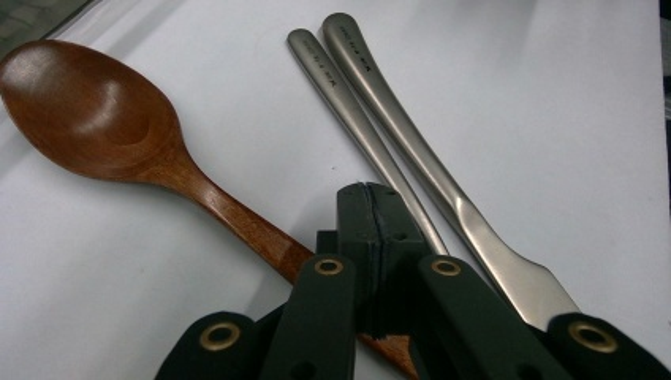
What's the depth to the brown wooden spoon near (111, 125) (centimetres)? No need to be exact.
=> It's roughly 11 centimetres from the lens.
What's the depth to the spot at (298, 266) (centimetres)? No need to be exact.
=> It's roughly 10 centimetres from the lens.
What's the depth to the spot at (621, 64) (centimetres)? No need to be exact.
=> It's roughly 17 centimetres from the lens.
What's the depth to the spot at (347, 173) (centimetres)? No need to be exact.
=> It's roughly 13 centimetres from the lens.
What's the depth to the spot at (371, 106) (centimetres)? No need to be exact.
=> It's roughly 14 centimetres from the lens.
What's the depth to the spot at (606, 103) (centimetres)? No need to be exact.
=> It's roughly 16 centimetres from the lens.
